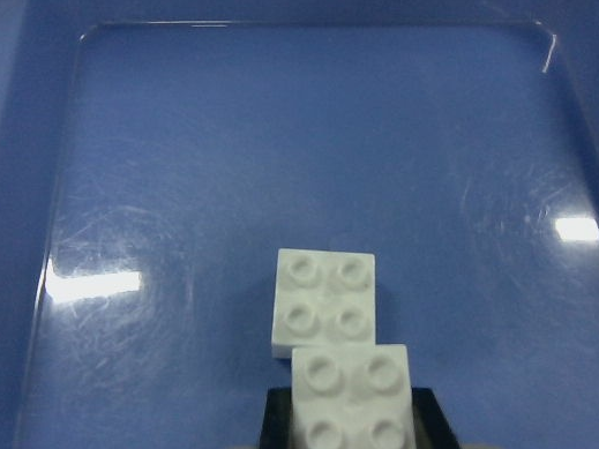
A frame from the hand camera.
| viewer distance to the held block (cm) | 13.8 |
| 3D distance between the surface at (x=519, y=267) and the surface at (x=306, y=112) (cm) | 10.4 |
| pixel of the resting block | (x=324, y=304) |
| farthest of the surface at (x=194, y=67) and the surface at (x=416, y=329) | surface at (x=194, y=67) |
